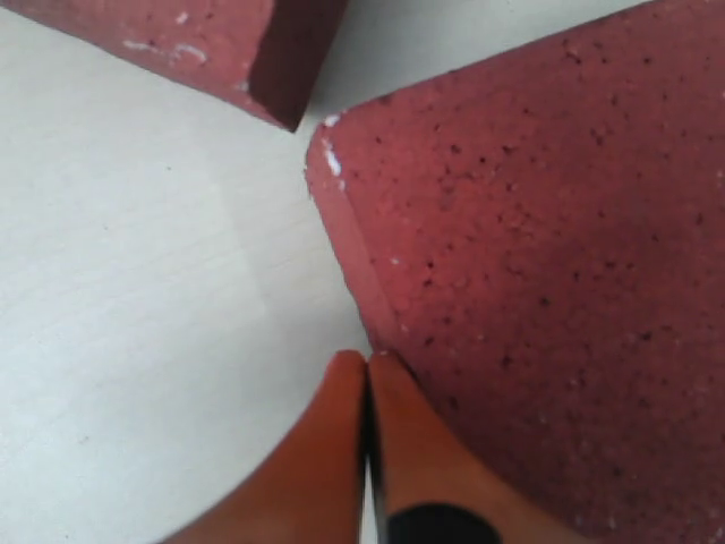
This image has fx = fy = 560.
So how far away from us is the surface at 418,362 in this picture? Answer in a sentence.
It's roughly 10.5 cm from the lens.
Now determine: the surface at 517,389 or the surface at 64,224, which is farther from the camera? Answer in a sentence.
The surface at 64,224 is further.
Any idea how far the surface at 418,362 is from the surface at 517,389? Answer in a sentence.
That's roughly 1.9 cm.
Tell me how far it is between the surface at 323,393 and the surface at 64,224. Tell me briefly.
8.8 cm
The surface at 323,393: more than 20 cm from the lens or not? (Y/N)
N
Estimate, in the real 3D scene, the distance from the surface at 427,248 to the surface at 364,239. Answer in a sentence.
The distance is about 1.2 cm.
What's the distance to the surface at 364,239 from the camera position? Tell me briefly.
Close to 10.4 cm.
What's the camera's distance to the surface at 639,399? Answer in a sentence.
The surface at 639,399 sits about 10.7 cm away.
